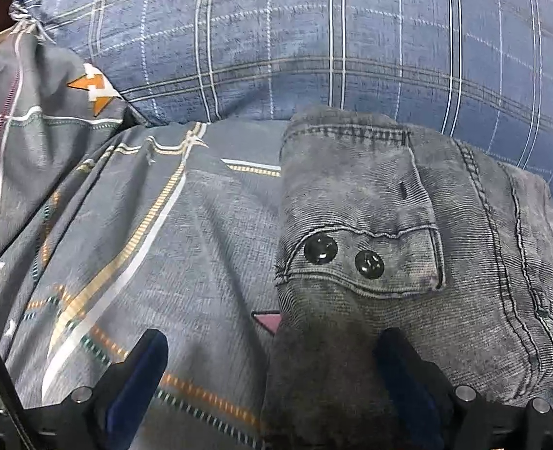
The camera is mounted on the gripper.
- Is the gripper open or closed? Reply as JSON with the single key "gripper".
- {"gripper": "open"}
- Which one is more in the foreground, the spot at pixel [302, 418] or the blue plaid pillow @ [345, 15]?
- The spot at pixel [302, 418], by the look of it.
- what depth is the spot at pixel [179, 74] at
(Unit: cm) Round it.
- The camera is 33 centimetres from the spot at pixel [179, 74].
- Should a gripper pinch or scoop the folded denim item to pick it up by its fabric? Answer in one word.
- Pinch
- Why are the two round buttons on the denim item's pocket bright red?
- They aren't red; the two round buttons are black.
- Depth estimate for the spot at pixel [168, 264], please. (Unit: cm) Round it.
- Looks like 18 centimetres.
